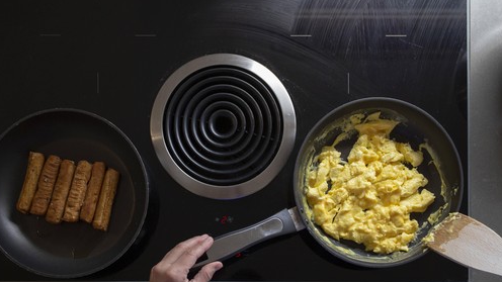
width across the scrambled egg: 0.20 m.
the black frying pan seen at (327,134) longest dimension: 0.46 m.
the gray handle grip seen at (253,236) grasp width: 0.03 m.
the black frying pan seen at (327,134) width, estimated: 0.27 m.
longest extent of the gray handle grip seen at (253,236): 0.18 m.
